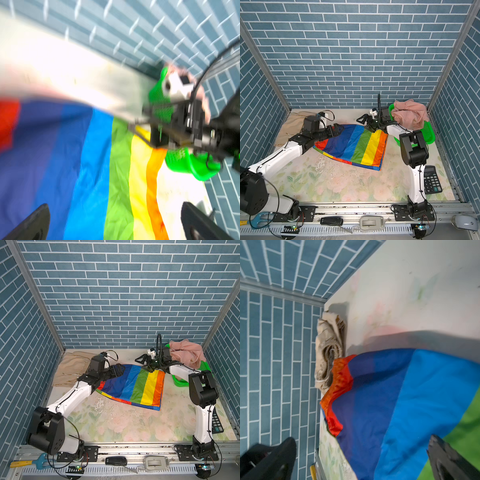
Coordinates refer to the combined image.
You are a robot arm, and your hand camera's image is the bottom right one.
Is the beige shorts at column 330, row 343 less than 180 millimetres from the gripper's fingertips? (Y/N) N.
